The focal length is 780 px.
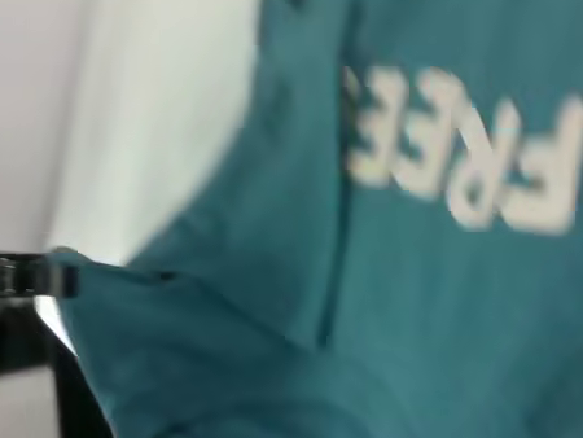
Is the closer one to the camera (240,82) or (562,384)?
(562,384)

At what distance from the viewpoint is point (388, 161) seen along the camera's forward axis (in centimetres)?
38.0

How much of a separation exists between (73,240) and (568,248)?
631mm

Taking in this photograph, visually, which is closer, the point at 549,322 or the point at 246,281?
the point at 549,322

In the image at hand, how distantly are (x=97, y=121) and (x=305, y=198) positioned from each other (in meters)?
0.436

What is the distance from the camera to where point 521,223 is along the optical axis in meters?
0.306

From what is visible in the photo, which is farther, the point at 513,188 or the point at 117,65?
the point at 117,65

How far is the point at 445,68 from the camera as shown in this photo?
352 millimetres

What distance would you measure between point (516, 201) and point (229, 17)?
12.81 inches

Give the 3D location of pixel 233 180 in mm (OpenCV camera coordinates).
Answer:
(-35, -23, 478)

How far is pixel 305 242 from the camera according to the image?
423 mm

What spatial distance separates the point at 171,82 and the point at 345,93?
0.890 ft

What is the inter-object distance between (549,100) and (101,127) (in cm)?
57.1

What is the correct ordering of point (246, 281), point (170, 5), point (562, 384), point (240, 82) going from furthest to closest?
point (170, 5) > point (240, 82) > point (246, 281) > point (562, 384)

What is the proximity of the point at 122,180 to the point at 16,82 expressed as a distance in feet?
0.838

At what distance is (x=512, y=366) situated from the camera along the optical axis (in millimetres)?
295

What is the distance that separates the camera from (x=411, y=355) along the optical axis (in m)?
0.347

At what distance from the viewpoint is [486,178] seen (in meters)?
0.324

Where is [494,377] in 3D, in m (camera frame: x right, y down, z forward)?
(0.079, 0.062, 0.301)

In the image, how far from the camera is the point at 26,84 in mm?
900

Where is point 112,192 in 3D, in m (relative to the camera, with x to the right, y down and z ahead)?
(-0.166, -0.025, 0.743)

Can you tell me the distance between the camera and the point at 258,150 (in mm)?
465

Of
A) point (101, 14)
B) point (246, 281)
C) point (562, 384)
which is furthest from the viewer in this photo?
point (101, 14)
